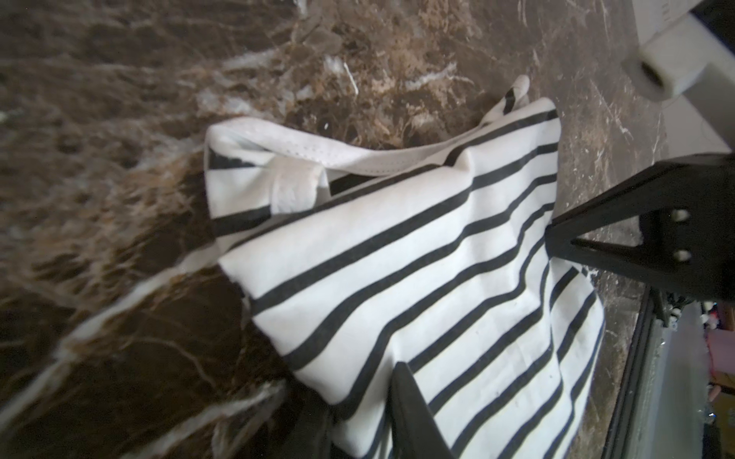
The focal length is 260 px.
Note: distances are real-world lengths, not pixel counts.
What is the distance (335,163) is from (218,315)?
2.54 inches

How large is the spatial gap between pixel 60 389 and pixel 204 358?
2.9cm

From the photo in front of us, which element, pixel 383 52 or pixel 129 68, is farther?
pixel 383 52

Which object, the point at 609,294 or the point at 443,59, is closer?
the point at 443,59

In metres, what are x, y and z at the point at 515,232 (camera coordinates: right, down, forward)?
(0.079, 0.002, 0.134)

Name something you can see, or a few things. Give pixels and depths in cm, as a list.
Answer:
- striped cloth (397,238): 9.2 cm

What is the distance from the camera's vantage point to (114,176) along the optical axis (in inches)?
2.69

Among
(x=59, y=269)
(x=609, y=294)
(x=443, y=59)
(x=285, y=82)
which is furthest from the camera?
(x=609, y=294)

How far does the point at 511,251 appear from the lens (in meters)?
0.13

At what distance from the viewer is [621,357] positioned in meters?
0.30

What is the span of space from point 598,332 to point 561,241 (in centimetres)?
6.2

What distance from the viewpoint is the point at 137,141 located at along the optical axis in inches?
2.80

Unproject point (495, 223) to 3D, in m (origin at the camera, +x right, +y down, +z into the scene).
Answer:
(0.063, -0.002, 0.123)

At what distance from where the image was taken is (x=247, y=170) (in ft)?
0.27

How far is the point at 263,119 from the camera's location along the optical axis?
9.0 cm

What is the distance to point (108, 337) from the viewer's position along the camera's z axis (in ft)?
0.22

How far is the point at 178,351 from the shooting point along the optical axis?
74 mm

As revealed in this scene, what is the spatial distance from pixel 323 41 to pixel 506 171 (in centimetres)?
10.0
